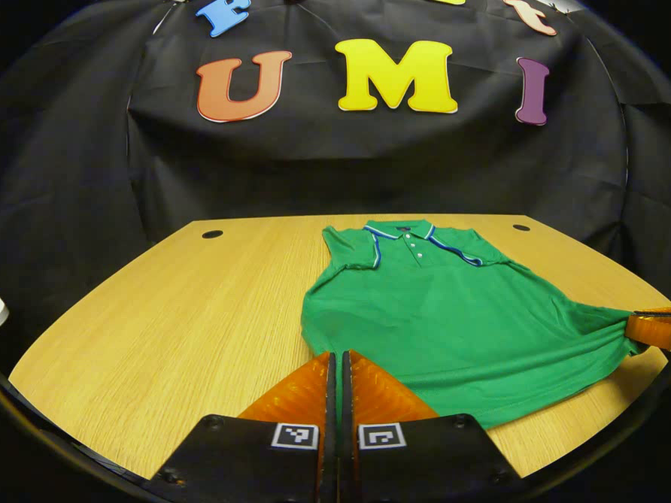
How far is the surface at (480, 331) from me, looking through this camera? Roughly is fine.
Roughly 0.18 m
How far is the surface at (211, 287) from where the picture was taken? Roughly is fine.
Roughly 0.29 m
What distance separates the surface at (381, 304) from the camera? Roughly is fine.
Roughly 0.23 m
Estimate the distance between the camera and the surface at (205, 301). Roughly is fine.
Roughly 0.26 m
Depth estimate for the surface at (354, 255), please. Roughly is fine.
Roughly 0.32 m
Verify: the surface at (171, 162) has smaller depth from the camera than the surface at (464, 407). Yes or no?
No
